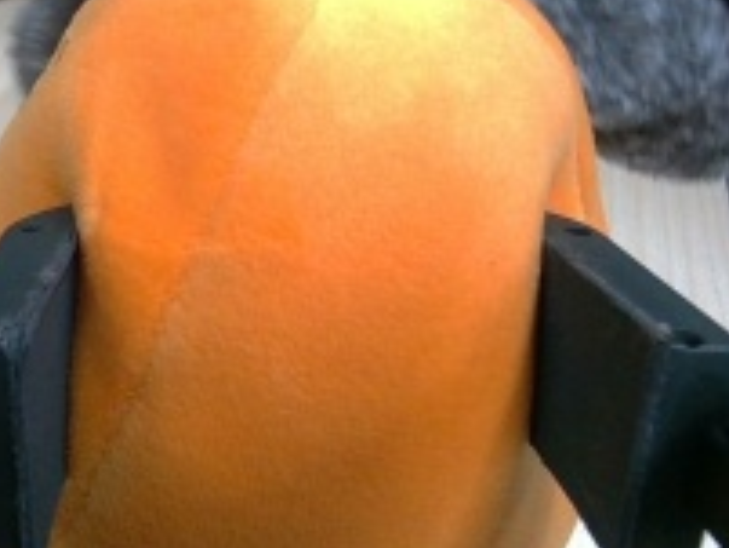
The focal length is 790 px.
**Depth to point (404, 361), please. Answer in cm.**
~8.0 cm

**Work out how far point (186, 132) is from the camera's viewpoint. Answer in cm.**
~8.0 cm

**camera to point (306, 451) distance pls
Answer in cm.**
~7.9 cm

**Give me the range from the camera to point (132, 212). Answer in cm.**
~8.0 cm

